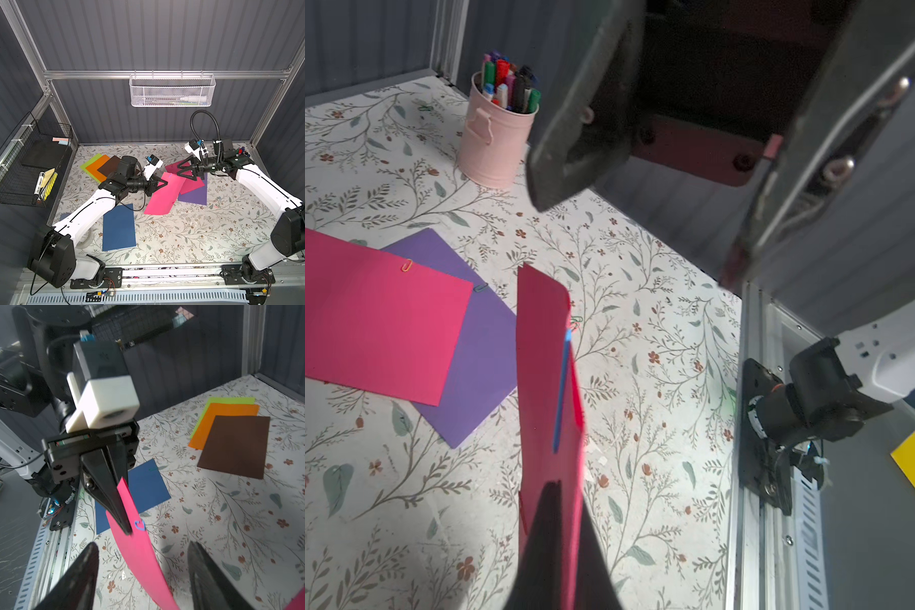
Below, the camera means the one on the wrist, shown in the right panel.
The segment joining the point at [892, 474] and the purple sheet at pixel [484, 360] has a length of 659 millimeters.
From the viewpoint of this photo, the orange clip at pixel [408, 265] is 358 millimeters away.
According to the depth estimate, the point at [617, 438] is 383 millimeters from the camera.
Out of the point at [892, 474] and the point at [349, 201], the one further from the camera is the point at [892, 474].
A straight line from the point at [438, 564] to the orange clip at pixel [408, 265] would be 273 millimeters long.
